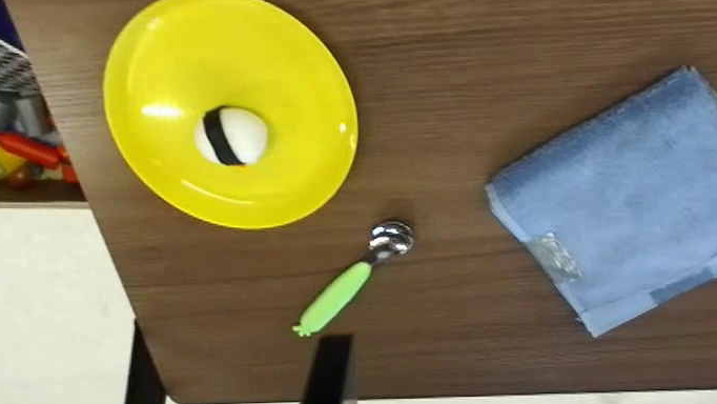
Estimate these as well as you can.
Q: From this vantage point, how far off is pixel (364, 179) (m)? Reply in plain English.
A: Pixel (364, 179) sits about 0.623 m away.
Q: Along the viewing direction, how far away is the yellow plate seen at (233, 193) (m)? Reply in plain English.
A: Close to 0.643 m.
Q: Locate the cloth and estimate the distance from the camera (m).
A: (644, 193), 0.557 m
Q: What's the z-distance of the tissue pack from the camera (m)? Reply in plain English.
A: I can't answer that: there isn't a tissue pack in the photo.
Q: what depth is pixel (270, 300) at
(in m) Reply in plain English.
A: About 0.705 m.
